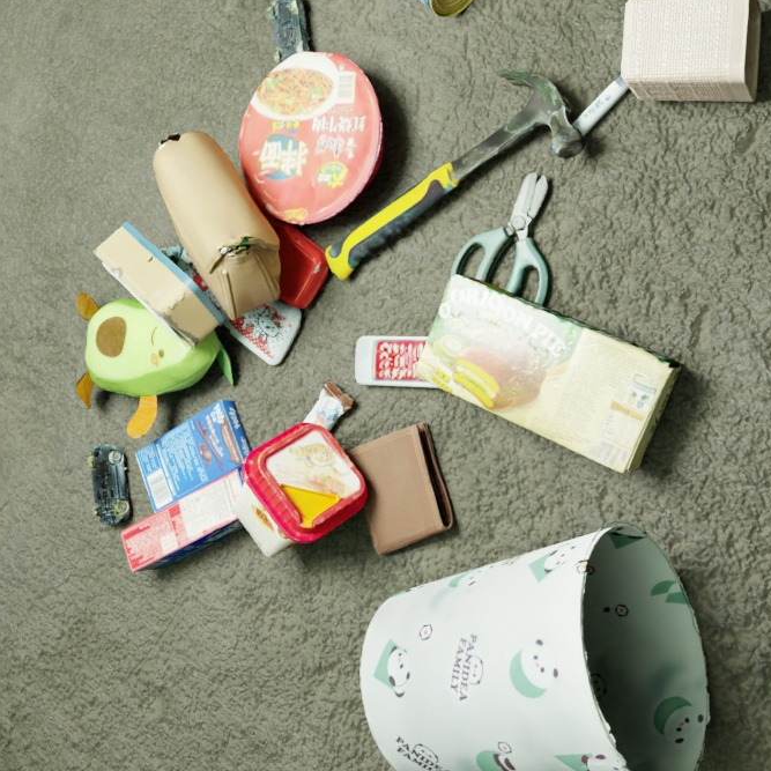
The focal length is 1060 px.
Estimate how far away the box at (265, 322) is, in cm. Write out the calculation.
Endpoints: (180, 249), (269, 364)
True size ≈ 17.4 cm
Size in the image = √((269 - 180)² + (364 - 249)²) = 145 px
Distance = focal length × true size / size in the image = 1060 × 17.4 / 145 = 127.2 cm
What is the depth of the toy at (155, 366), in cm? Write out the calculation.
Endpoints: (76, 383), (234, 383)
True size ≈ 19.4 cm
Size in the image = 234 - 76 = 158 px
Distance = focal length × true size / size in the image = 1060 × 19.4 / 158 = 130.2 cm
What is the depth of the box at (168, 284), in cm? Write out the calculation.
Endpoints: (108, 237), (210, 332)
True size ≈ 16.2 cm
Size in the image = √((210 - 108)² + (332 - 237)²) = 139 px
Distance = focal length × true size / size in the image = 1060 × 16.2 / 139 = 123.5 cm
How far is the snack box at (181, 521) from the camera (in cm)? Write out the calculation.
Endpoints: (124, 550), (241, 487)
True size ≈ 16.0 cm
Size in the image = √((241 - 124)² + (550 - 487)²) = 133 px
Distance = focal length × true size / size in the image = 1060 × 16.0 / 133 = 127.5 cm
